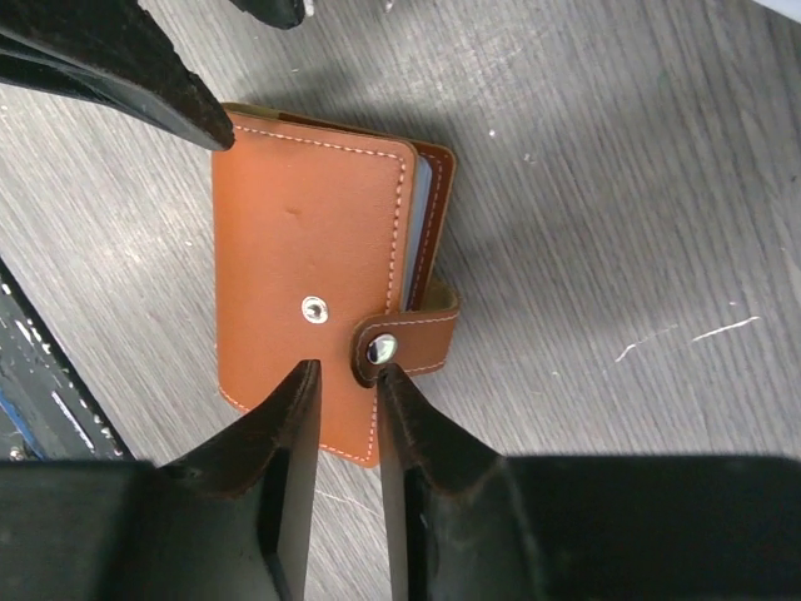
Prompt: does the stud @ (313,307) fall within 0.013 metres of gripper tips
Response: no

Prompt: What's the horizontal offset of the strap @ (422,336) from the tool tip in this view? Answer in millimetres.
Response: right: 22 millimetres

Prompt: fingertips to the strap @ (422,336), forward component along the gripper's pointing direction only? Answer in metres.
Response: ~0.012 metres

